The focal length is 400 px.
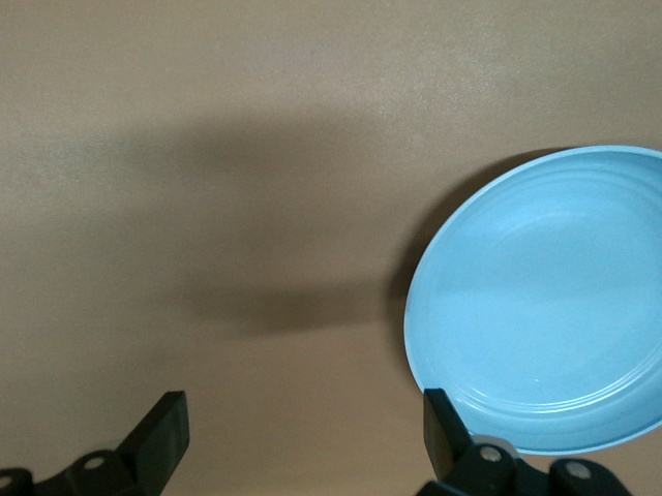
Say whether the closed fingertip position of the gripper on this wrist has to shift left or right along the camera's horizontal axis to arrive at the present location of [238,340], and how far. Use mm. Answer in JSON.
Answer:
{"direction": "left", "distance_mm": 52}

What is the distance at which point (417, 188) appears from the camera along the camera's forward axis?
0.761 ft

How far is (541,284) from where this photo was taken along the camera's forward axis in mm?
244

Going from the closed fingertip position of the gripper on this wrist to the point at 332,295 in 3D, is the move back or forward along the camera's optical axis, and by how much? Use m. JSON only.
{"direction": "forward", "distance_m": 0.090}

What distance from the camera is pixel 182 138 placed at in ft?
0.741

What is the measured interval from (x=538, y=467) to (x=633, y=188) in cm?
20.9

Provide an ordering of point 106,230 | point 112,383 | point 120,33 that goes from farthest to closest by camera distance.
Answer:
point 112,383 → point 106,230 → point 120,33

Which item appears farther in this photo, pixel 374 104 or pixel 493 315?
pixel 493 315

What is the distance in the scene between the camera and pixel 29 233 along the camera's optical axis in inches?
9.65

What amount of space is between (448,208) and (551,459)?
208 mm

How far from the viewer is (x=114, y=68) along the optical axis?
0.215 metres

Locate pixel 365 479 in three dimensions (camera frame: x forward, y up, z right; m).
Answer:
(0.301, -0.175, 0.024)

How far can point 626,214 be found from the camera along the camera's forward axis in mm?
228

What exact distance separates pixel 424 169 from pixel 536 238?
7.8 centimetres

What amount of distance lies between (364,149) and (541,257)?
4.88 inches

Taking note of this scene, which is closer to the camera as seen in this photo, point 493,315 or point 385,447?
point 493,315

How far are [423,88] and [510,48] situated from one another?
0.159 ft

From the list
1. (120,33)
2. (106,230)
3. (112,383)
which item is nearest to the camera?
(120,33)

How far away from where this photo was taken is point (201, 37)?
0.687 ft

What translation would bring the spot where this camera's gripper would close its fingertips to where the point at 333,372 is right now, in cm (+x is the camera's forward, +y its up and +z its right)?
(10.8, -2.4, 1.1)

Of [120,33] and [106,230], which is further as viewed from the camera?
[106,230]

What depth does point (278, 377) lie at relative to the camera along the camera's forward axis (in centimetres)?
27.4

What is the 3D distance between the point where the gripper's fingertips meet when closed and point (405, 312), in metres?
0.084

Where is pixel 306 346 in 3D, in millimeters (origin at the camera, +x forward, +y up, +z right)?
(266, -64, -18)

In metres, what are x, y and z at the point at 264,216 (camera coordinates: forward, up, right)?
(0.239, 0.020, -0.041)

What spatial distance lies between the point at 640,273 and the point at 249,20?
267mm

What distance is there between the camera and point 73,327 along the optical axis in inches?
10.44
